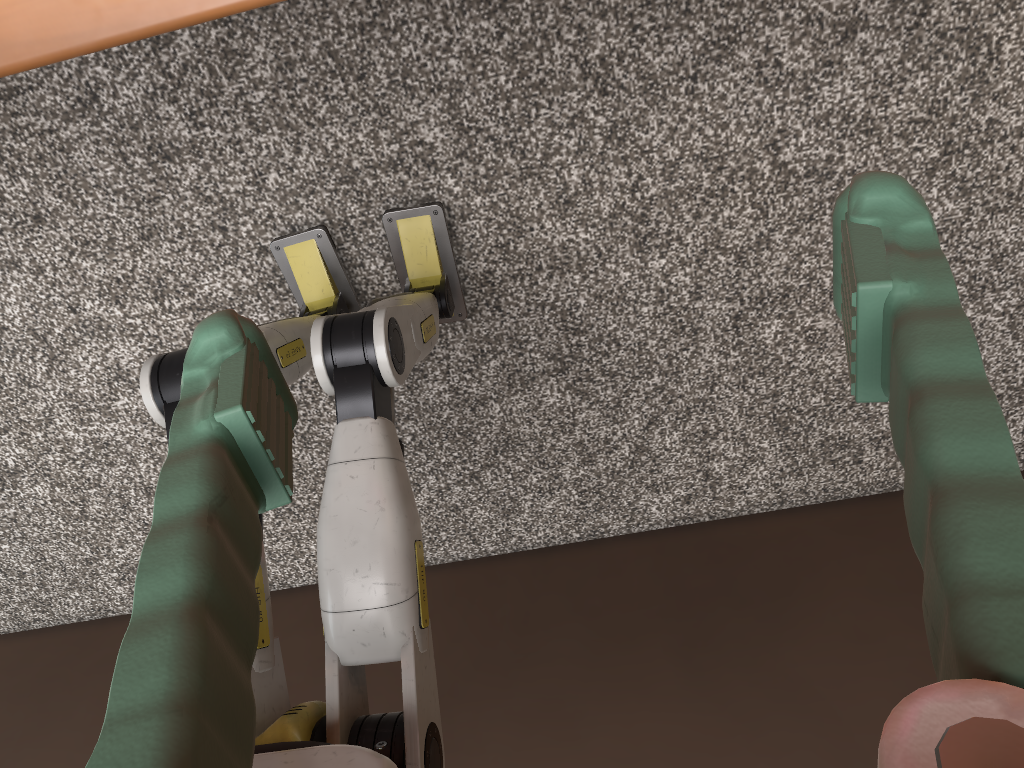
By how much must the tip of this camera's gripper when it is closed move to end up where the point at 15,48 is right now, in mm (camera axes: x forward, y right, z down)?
(323, -326, -198)

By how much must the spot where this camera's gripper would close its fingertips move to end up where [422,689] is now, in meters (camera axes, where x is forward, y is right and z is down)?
(0.619, -0.099, 0.331)

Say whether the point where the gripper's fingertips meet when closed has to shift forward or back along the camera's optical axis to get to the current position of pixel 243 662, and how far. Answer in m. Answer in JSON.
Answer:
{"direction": "back", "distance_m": 0.060}

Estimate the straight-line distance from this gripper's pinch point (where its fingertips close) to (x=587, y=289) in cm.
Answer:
124.7

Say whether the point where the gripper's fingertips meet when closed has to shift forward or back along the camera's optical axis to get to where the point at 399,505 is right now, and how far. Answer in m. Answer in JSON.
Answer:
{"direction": "forward", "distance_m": 0.640}

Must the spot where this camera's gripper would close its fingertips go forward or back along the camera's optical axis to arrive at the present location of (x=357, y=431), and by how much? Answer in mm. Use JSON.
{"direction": "forward", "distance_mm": 666}

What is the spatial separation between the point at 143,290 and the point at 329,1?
2.055 ft

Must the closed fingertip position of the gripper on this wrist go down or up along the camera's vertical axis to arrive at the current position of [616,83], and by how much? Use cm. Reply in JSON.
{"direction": "up", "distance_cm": 45.2}

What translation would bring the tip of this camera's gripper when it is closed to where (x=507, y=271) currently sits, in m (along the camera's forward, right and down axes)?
(1.213, -0.015, -0.184)

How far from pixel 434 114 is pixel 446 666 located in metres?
1.05

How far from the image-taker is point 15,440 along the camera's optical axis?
1614 mm

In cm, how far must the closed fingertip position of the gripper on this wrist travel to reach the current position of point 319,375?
72.6

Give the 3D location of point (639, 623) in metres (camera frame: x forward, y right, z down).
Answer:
(1.533, 0.252, 0.474)

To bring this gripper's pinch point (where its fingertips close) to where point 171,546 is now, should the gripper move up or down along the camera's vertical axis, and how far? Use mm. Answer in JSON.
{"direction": "down", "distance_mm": 42}

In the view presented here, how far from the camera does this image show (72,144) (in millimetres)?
1273

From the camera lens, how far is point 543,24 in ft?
3.82

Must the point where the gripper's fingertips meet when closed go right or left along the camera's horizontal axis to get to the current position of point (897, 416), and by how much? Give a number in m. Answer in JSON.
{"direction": "right", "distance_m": 0.053}

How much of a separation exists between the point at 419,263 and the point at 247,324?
3.887 feet

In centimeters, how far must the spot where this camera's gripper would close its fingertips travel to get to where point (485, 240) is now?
120.5

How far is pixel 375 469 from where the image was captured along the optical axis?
0.82 metres
